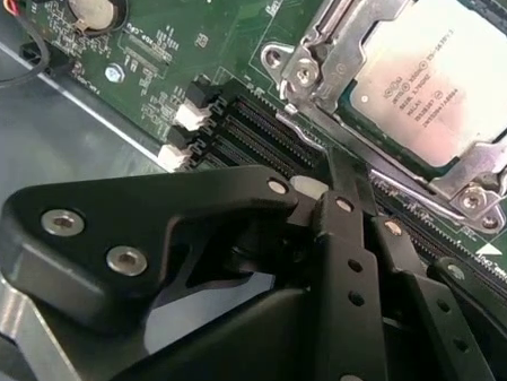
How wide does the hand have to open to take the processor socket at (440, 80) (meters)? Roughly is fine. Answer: 0.05 m
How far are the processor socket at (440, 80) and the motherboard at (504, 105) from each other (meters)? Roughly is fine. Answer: 0.02 m
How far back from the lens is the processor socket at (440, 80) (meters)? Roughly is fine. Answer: 0.13 m
